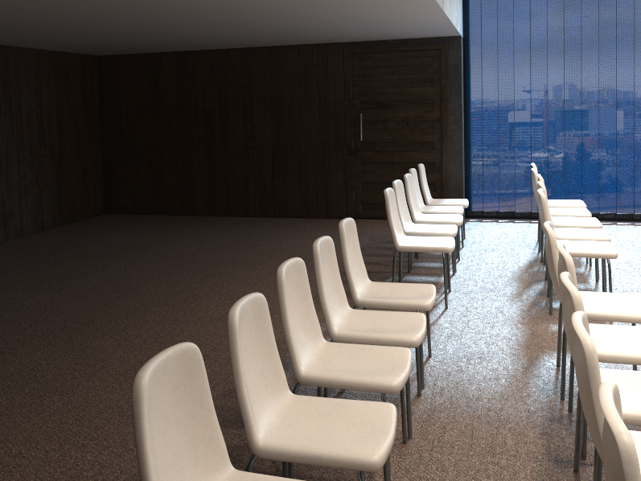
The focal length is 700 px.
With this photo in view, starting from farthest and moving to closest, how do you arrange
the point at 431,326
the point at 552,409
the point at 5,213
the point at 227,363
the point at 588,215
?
the point at 5,213 → the point at 588,215 → the point at 431,326 → the point at 227,363 → the point at 552,409

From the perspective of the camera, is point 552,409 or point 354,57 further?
point 354,57

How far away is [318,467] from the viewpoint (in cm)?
326

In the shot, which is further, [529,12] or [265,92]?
[265,92]

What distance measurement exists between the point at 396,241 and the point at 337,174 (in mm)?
4302

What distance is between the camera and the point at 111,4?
17.9 feet

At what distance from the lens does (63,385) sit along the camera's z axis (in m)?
4.19

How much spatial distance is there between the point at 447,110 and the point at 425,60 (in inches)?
28.8

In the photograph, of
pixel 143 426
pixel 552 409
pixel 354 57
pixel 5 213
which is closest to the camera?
pixel 143 426

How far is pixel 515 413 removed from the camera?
3.79m

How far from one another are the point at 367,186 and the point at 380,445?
7.54m

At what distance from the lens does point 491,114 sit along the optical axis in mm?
9395

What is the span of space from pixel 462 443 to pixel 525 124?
263 inches

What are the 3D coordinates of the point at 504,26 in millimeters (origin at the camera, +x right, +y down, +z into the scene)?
(2428, -2814, 9124)

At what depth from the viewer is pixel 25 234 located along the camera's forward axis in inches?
358

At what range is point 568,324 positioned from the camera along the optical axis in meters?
2.78

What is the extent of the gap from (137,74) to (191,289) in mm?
5228

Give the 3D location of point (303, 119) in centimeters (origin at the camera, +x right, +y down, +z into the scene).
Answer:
(-24, -170, 980)

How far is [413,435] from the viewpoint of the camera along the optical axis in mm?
3549

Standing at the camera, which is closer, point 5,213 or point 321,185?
point 5,213

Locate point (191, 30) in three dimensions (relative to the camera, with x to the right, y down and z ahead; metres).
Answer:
(-1.41, -2.29, 7.45)

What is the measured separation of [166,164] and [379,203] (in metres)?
3.26

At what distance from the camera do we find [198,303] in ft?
19.2
